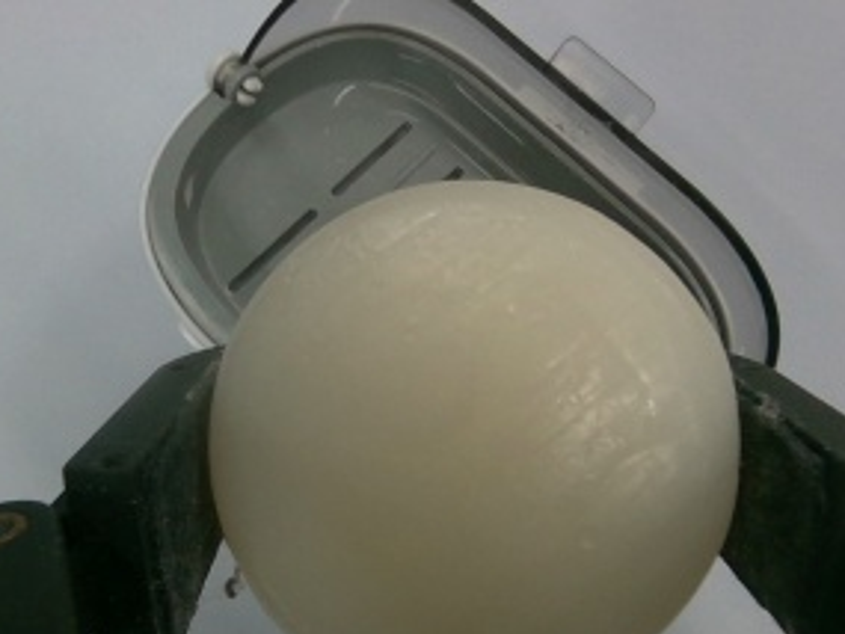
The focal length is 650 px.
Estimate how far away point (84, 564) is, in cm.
6.7
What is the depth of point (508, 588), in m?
0.072
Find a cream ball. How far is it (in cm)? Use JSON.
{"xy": [472, 425], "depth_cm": 7.2}
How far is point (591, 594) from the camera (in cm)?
7.3
